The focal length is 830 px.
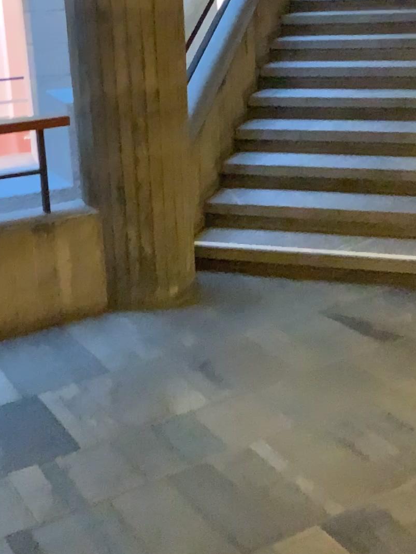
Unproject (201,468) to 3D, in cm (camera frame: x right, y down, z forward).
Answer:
(-2, 61, 271)

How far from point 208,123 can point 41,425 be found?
228 cm

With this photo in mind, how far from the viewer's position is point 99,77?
3.60m

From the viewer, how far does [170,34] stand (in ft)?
12.0

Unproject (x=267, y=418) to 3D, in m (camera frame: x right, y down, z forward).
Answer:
(0.21, 0.50, 3.00)

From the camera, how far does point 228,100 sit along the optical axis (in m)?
4.88

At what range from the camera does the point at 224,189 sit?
4.85 m

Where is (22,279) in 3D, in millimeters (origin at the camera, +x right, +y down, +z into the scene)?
(-837, 6, 3768)

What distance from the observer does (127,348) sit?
11.9 ft

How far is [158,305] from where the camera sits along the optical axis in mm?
4006

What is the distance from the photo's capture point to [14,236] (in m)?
3.68

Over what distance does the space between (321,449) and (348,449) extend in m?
0.09

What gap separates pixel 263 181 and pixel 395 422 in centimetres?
218

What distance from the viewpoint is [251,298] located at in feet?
13.5

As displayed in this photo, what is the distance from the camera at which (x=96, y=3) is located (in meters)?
3.51
